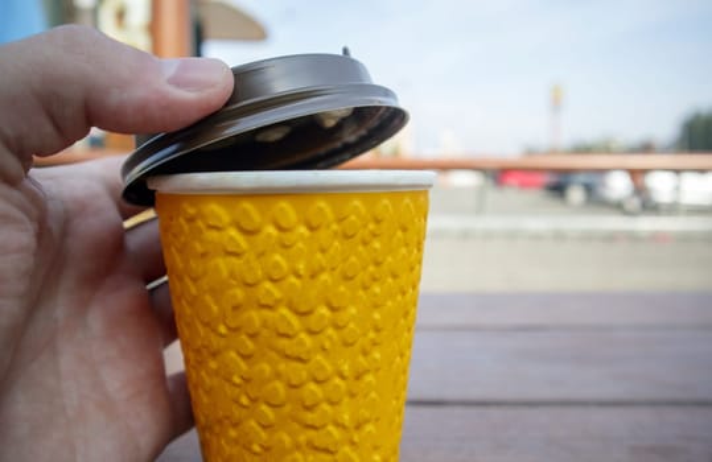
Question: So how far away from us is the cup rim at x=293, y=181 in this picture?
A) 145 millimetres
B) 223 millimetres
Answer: B

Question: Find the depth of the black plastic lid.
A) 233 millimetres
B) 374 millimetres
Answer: A

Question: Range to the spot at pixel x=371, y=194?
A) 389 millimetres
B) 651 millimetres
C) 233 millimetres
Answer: C

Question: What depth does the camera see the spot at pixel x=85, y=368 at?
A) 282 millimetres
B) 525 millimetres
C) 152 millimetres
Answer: A

